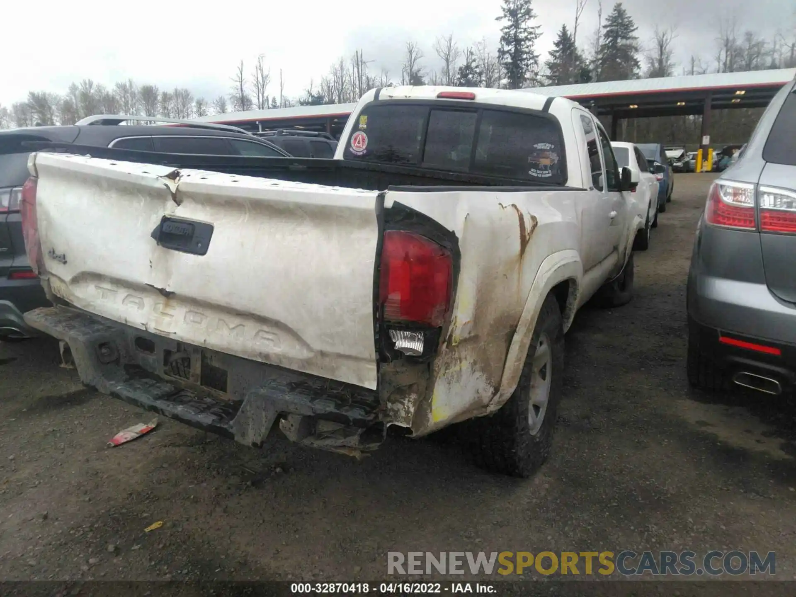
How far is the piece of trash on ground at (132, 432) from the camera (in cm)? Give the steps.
Edge pixels: (106, 444), (158, 423)
True size ≈ 32.8 cm
Size in pixels = √((158 − 106)² + (444 − 423)²) = 56 px
Focal length ≈ 580 px
Depth = focal length × true size ÷ size in pixels = 580 × 32.8 ÷ 56 = 339.7 cm
